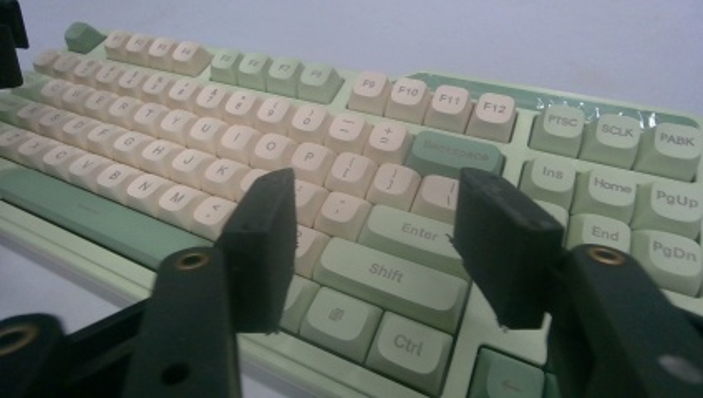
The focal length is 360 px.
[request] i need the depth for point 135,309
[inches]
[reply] It's 2.6in away.
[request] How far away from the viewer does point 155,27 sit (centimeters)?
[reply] Point 155,27 sits about 31.2cm away.
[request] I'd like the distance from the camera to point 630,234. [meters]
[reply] Maybe 0.118m.
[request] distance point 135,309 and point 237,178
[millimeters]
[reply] About 90mm.
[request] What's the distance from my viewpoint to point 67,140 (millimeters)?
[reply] 184mm from the camera.
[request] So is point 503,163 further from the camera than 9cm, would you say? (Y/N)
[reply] Y
